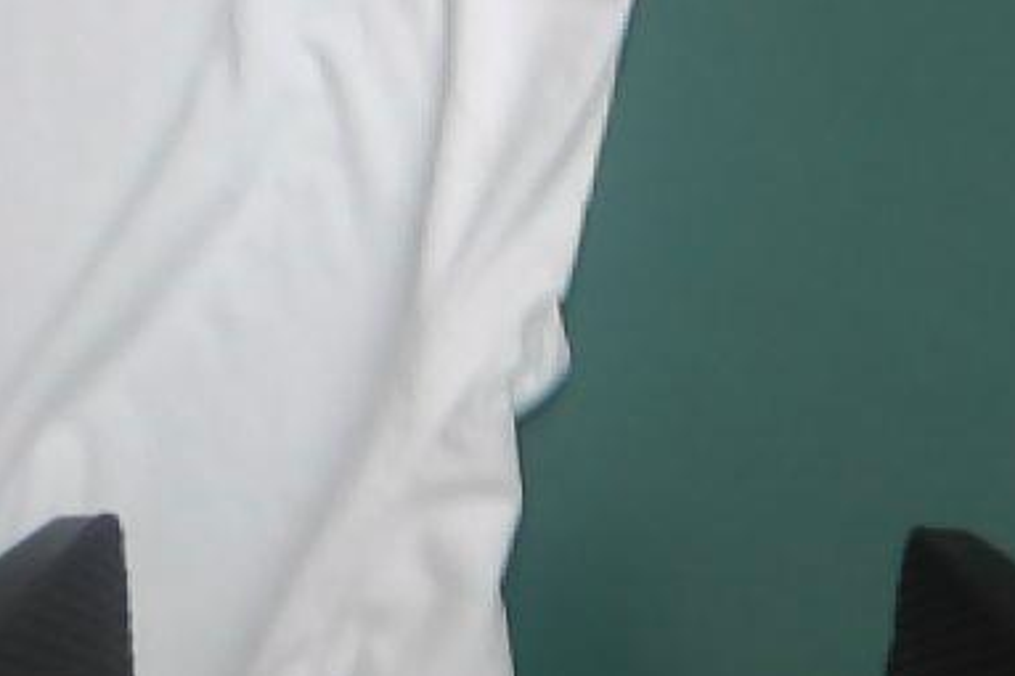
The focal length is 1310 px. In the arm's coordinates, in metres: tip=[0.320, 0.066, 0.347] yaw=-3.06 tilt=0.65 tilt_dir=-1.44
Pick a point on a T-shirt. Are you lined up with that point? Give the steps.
T-shirt: pixel (78, 200)
Spot straight below the gripper: (529, 639)
Offset right in the picture ≈ -0.143 m
Offset up in the picture ≈ 0.129 m
Picture right, in the arm's axes = (cos(yaw), sin(yaw)) = (cos(-3.06), sin(-3.06)) = (-0.997, -0.082)
Picture up, in the arm's axes = (-sin(yaw), cos(yaw)) = (0.082, -0.997)
Move = offset right × picture right + offset up × picture up = -0.143 × (-0.997, -0.082) + 0.129 × (0.082, -0.997) = (0.153, -0.117) m
New position = tip + move = (0.320, 0.066) + (0.153, -0.117) = (0.473, -0.051) m
Distance to move = √(0.153² + (-0.117)²) = 0.193 m
Lined up (within 0.02 m)? 0.193 ≥ 0.02, so no
